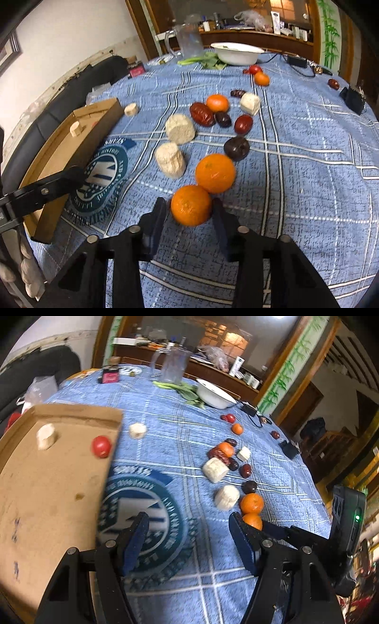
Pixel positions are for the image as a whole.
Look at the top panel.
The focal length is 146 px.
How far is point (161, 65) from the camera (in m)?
0.46
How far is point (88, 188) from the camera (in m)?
0.17
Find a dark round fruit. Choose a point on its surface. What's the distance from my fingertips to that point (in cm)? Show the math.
Where the fingertips would meet: pixel (188, 203), depth ~ 12.9 cm
Dark round fruit: pixel (236, 148), depth ~ 13.9 cm
Ahead = object depth - fingertip depth = 13.9 - 12.9 = 1.0 cm
Right of the fingertips ~ 4.8 cm
Down from the fingertips ~ -5.2 cm
Total distance = sqrt(ahead**2 + right**2 + down**2) = sqrt(1.0**2 + 4.8**2 + (-5.2)**2) = 7.1 cm
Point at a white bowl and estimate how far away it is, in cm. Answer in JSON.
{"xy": [236, 53], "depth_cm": 27.0}
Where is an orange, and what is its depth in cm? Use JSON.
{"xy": [261, 78], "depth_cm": 22.3}
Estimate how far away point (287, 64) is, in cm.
30.3
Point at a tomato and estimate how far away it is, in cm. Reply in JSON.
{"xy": [255, 69], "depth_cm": 25.0}
